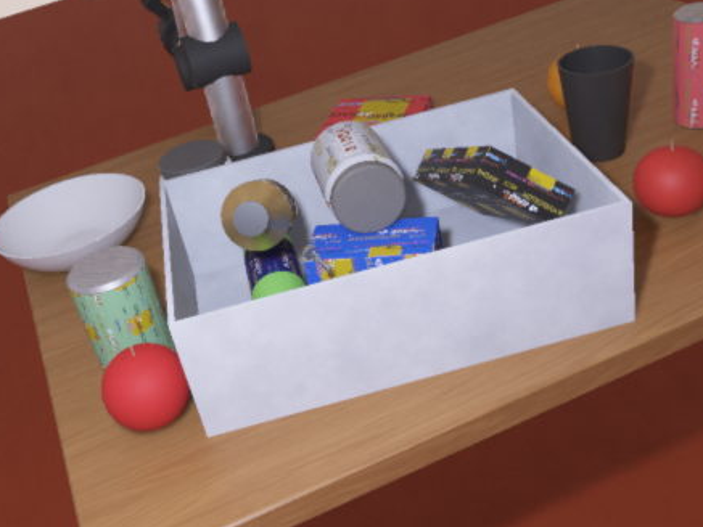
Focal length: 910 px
So how far away from us is the jar at pixel x=357, y=177 in this picture? Give it in centimetres. Number only. -> 80.7
So how far away from us is the surface at x=300, y=232 in this picture? Give it in centimetres. Number only. -> 98.5
So how far away from us is the bowl at pixel x=69, y=220 in this picture? Give it in centimetres. Number only. -> 112.5
So how far away from us is the cup at pixel x=597, y=98 in this picture? Give it in centimetres. Number only. -> 98.3
So how far away from us is the can at pixel x=698, y=65 in this picture? Give it in centimetres. Number only. -> 100.8
So how far away from us is the surface at x=647, y=524 in this picture? Give it in centimetres. Number only. -> 144.6
What is the depth value of the surface at x=309, y=392? Give it in centimetres. Number only. -> 77.3
Less than 140 cm between the lens and the surface at x=24, y=383? -> Nope
